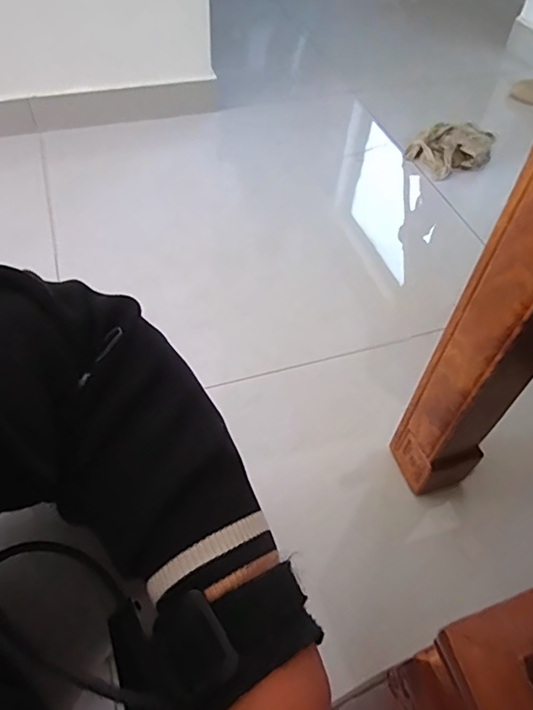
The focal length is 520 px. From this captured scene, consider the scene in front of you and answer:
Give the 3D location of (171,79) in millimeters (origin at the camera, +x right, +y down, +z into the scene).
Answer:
(-224, -652, 1229)

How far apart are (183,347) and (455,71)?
1.816m

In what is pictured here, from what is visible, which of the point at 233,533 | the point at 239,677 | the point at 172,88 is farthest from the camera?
the point at 172,88

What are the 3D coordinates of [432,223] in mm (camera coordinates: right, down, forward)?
(652, -515, 2048)

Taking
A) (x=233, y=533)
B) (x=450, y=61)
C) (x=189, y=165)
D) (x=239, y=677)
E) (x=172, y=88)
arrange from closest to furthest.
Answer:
(x=239, y=677) < (x=233, y=533) < (x=172, y=88) < (x=189, y=165) < (x=450, y=61)

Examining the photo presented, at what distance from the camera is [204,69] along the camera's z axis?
1.233 metres

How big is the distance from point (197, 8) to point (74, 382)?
1.118 metres

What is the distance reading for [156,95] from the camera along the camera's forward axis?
4.112 feet

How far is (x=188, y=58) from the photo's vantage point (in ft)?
3.883

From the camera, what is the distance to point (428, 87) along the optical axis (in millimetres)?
2071

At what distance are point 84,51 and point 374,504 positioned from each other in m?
1.045

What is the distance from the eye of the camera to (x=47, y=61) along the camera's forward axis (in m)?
1.057

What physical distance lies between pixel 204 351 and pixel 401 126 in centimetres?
175.9

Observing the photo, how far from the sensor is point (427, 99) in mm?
2095

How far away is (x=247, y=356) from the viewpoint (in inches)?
34.75

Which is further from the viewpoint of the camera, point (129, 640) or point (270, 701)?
point (129, 640)

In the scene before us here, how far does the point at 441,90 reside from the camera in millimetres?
2071

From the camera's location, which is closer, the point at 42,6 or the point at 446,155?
the point at 42,6

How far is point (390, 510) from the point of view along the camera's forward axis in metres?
0.705

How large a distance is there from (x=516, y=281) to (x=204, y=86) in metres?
1.085

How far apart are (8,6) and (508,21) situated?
1771mm

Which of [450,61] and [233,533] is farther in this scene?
[450,61]

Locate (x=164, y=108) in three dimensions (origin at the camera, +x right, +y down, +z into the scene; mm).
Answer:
(-252, -609, 1284)
